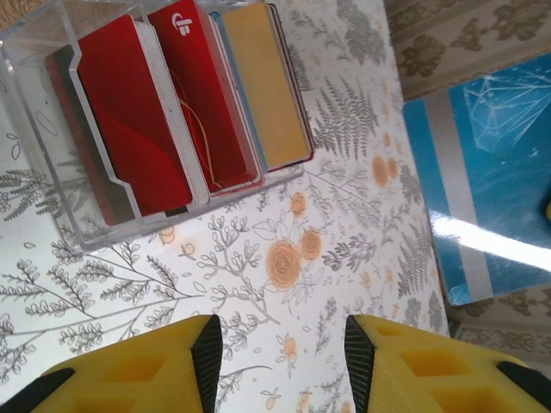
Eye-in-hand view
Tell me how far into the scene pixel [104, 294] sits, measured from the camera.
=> 172mm from the camera.
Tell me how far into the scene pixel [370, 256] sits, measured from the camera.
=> 383mm from the camera.
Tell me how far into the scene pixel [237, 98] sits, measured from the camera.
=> 166mm from the camera.
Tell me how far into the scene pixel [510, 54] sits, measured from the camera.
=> 475mm from the camera.
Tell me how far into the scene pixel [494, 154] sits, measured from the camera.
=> 123mm from the camera.
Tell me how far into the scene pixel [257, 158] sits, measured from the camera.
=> 172mm from the camera.
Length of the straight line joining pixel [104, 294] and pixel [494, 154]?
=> approx 189mm
